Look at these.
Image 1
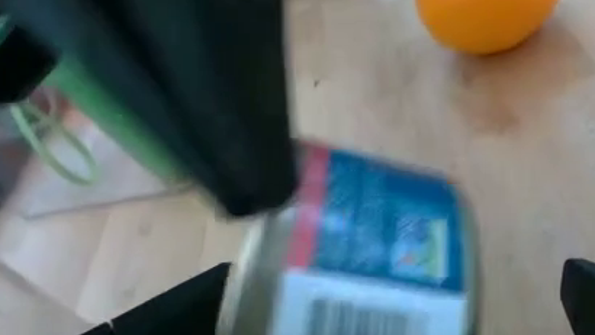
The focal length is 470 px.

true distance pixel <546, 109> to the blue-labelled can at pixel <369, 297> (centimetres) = 17.8
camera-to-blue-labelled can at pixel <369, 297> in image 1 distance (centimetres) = 7.7
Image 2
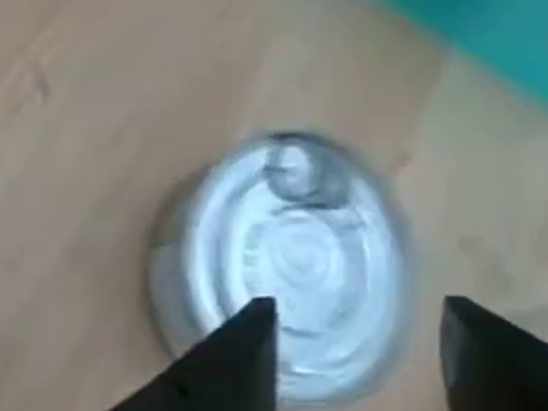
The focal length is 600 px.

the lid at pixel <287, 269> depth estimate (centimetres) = 18.0
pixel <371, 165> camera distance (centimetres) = 24.9
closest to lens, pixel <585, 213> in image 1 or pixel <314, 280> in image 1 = pixel <314, 280> in image 1
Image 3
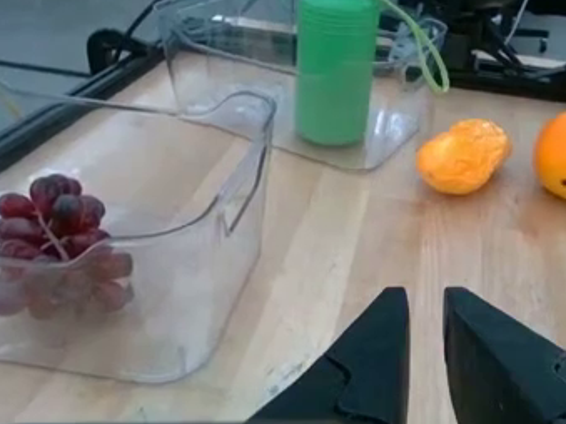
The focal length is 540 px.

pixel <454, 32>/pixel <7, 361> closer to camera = pixel <7, 361>
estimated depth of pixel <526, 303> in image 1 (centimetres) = 15.9
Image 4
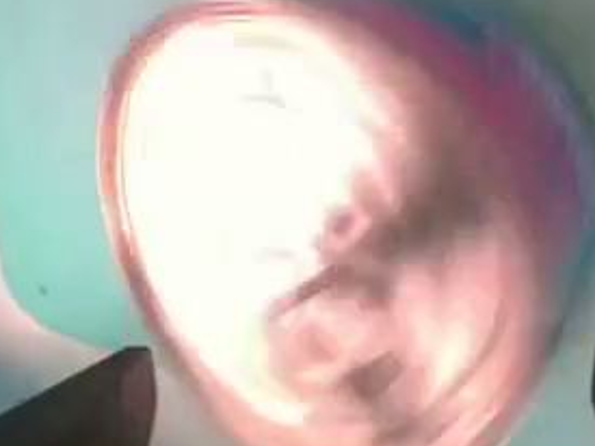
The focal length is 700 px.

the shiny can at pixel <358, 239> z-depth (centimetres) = 12.2
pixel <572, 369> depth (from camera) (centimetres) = 16.8
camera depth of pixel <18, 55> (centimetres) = 18.5
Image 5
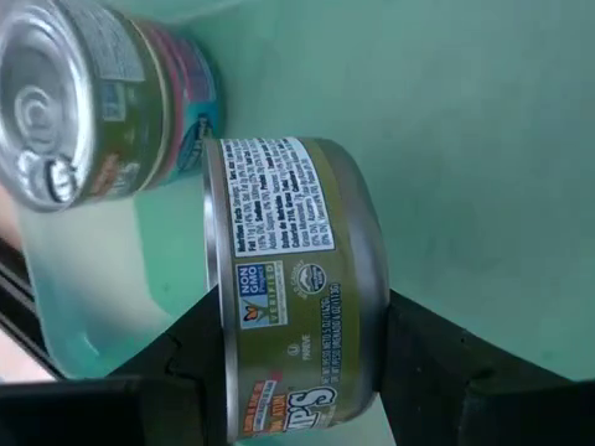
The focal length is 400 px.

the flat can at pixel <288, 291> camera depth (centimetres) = 8.2
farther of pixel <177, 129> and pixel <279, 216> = pixel <177, 129>
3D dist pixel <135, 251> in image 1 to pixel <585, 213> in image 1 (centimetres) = 25.8
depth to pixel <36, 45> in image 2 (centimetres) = 18.2
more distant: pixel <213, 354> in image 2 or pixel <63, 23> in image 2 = pixel <63, 23> in image 2
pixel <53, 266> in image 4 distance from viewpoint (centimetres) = 22.6
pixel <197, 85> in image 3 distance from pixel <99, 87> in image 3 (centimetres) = 13.3
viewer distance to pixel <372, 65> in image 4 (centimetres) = 10.8
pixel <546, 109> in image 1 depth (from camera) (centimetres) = 21.1
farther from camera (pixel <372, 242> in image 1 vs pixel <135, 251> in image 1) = pixel <135, 251> in image 1
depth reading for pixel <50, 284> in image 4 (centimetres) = 23.1
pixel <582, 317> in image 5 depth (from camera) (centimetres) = 15.7
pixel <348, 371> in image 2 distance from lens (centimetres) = 18.4
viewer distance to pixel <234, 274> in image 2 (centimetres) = 17.1
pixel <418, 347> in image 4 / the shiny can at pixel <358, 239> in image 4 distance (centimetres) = 2.4
